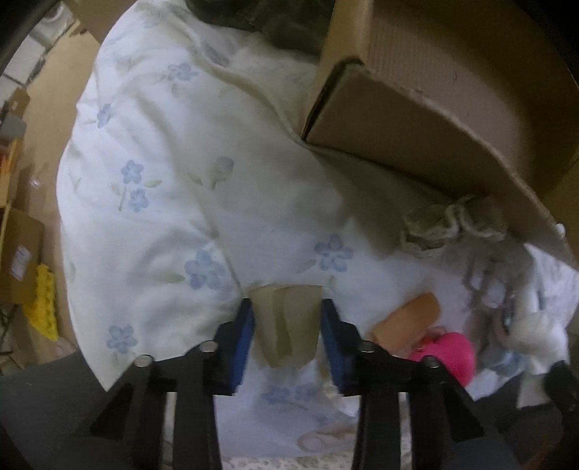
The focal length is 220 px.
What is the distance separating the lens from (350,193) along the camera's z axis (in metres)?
0.117

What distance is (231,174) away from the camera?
4.28 inches

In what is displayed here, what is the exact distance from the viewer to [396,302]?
0.410 feet

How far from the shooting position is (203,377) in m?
0.061

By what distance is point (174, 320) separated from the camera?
113 millimetres

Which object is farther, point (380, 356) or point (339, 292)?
point (339, 292)

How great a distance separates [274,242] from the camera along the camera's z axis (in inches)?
4.51

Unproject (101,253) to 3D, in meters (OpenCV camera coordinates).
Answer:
(-0.114, 0.005, 0.102)

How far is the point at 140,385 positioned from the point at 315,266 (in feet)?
0.326

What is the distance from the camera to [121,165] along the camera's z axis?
0.103 m

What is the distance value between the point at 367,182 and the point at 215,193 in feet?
0.272

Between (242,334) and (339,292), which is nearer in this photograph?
(242,334)

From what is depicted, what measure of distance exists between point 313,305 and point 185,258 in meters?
0.073

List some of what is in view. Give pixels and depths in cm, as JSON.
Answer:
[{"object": "floral duvet", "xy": [152, 202], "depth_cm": 10.7}, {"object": "tan cardboard scrap", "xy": [285, 325], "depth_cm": 10.5}]

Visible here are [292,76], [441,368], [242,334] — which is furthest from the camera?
[292,76]

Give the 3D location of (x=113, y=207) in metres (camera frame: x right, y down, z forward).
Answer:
(-0.104, -0.023, 0.103)

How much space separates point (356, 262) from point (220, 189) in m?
0.084

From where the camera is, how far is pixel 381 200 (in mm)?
119
